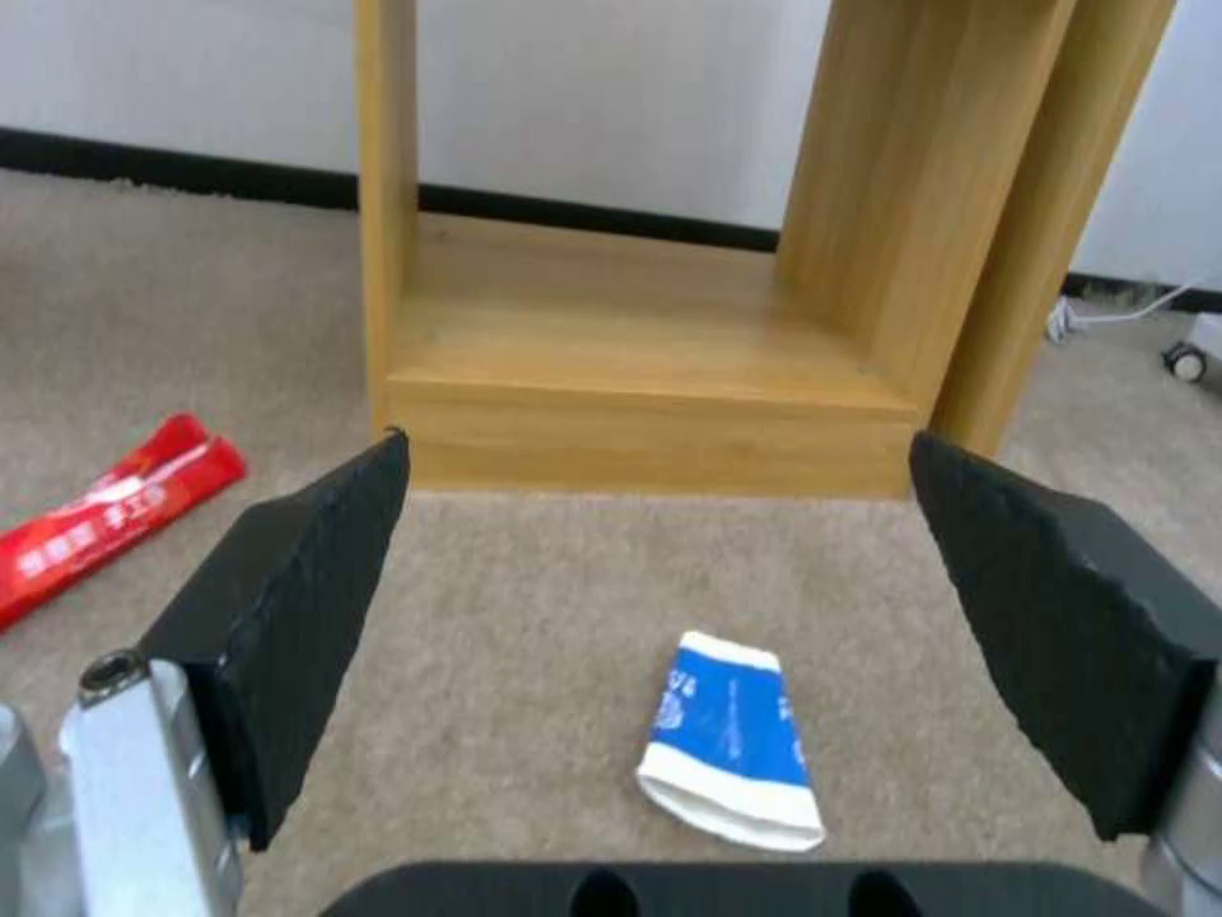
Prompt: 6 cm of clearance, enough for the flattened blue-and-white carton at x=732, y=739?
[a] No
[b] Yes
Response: a

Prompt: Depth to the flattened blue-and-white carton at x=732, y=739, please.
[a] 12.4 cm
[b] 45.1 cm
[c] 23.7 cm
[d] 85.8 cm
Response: b

